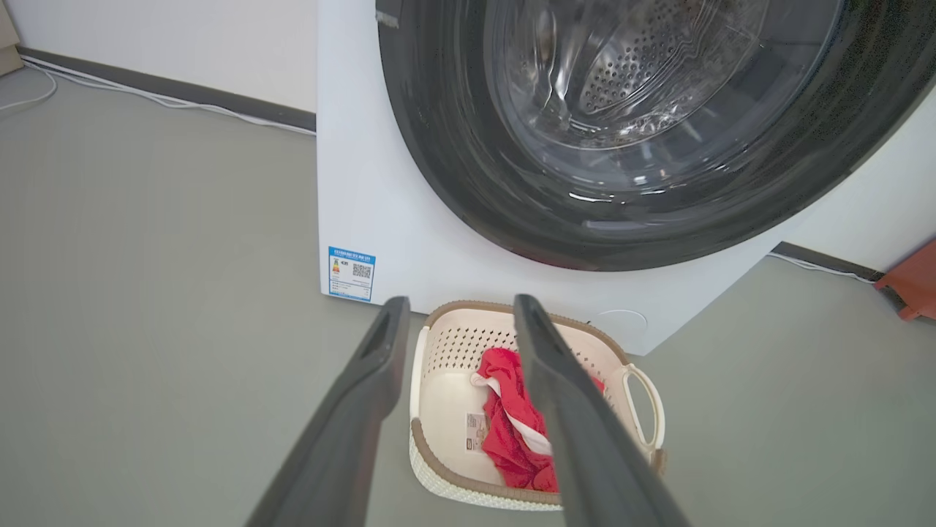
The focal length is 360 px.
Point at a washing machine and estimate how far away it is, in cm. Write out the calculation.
Pixel: (583, 148)
Edge pixels: (317, 177), (844, 177)
Span in the image = 844 − 317 = 527 px
Actual span ≈ 61.8 cm
Distance = focal length × actual span ÷ span in the image = 360 × 61.8 ÷ 527 = 42.2 cm
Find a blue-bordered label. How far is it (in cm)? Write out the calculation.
Pixel: (352, 266)
Edge pixels: (328, 271), (373, 277)
Span in the image = √((373 − 328)² + (277 − 271)²) = 45 px
Actual span ≈ 7.4 cm
Distance = focal length × actual span ÷ span in the image = 360 × 7.4 ÷ 45 = 59.2 cm
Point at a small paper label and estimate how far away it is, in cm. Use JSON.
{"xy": [476, 423], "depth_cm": 53.5}
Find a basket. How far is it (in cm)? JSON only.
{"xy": [469, 326], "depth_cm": 53.3}
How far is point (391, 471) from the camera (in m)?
0.468
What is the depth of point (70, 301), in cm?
51.6
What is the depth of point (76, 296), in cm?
52.2
